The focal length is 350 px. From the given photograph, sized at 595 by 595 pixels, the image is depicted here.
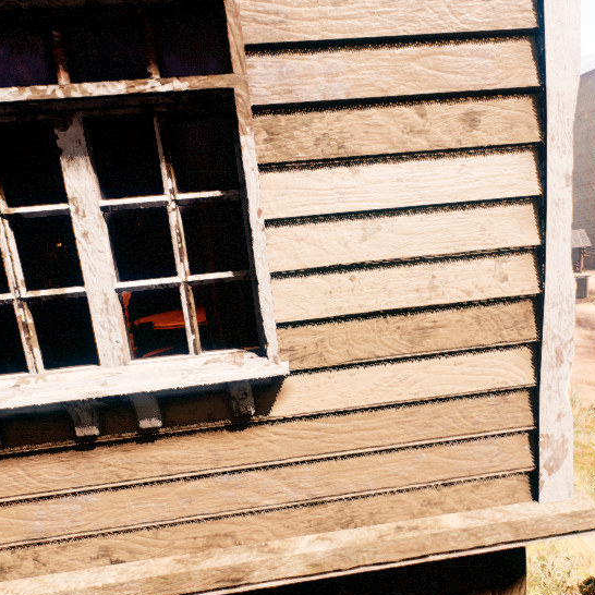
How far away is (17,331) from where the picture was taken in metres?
1.61

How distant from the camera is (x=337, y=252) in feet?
4.81

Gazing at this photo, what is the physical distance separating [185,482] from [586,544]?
9.88ft

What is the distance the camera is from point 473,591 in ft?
5.93

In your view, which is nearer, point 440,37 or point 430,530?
point 440,37

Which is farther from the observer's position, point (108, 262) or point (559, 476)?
point (559, 476)

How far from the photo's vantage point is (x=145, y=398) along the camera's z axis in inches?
56.3

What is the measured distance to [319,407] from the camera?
5.03 feet

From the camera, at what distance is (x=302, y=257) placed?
4.80ft

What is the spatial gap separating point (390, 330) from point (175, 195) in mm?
1071

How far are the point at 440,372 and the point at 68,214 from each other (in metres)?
1.72

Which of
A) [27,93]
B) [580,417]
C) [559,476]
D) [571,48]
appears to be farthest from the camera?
[580,417]

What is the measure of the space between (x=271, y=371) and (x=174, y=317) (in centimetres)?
301

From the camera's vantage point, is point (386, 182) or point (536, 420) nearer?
point (386, 182)

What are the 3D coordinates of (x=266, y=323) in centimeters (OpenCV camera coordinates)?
(-13, 11, 145)

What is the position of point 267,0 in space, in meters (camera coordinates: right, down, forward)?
(-0.11, -1.11, 1.37)

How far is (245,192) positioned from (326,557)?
1.62 meters

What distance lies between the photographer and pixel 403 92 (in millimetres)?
1409

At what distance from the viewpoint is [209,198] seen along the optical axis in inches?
58.1

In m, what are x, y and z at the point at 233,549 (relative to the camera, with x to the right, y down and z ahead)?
(-0.29, 1.16, 1.57)

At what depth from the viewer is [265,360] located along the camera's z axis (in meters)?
1.46

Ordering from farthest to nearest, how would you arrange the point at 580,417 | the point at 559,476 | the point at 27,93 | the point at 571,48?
the point at 580,417, the point at 559,476, the point at 571,48, the point at 27,93

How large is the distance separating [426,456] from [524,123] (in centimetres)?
152
